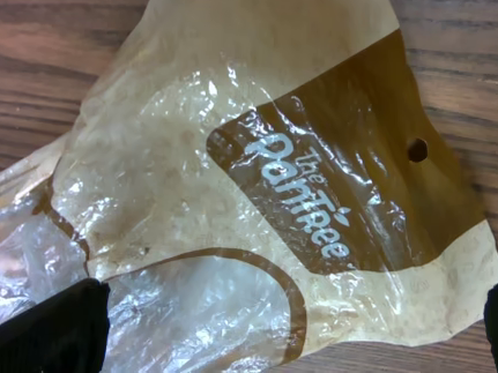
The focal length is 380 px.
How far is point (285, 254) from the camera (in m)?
0.122
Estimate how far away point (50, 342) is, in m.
0.074
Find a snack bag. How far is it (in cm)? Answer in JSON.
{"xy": [285, 188], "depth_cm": 10.6}
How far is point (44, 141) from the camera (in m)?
0.133
